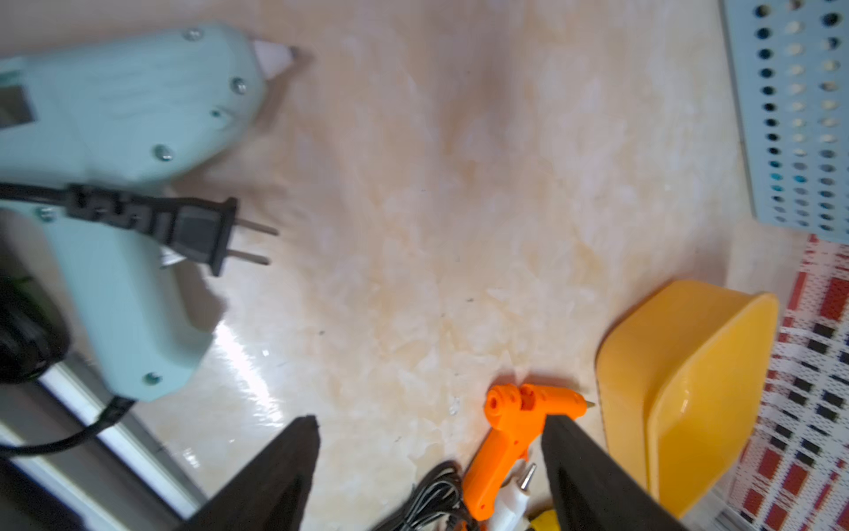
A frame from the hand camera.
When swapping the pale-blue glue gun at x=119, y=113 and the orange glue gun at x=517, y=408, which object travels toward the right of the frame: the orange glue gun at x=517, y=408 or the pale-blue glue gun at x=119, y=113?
The pale-blue glue gun

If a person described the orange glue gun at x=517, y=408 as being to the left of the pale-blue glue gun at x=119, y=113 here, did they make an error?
Yes

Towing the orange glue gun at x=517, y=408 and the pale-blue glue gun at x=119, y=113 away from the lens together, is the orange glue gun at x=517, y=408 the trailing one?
No

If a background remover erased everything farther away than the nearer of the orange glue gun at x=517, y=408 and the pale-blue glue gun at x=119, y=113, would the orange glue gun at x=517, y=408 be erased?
Yes

